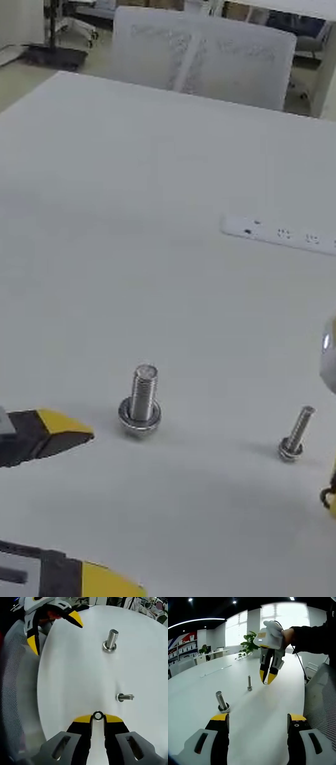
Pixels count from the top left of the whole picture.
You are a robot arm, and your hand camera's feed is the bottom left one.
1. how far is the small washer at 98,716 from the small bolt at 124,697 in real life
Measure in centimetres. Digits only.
5.9
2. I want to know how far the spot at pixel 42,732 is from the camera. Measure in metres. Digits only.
0.159
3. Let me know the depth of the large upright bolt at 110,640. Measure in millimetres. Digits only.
141
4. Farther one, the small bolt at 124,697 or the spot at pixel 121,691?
spot at pixel 121,691
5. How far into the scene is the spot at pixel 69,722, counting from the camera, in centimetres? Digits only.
15.5
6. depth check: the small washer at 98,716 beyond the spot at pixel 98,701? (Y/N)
N
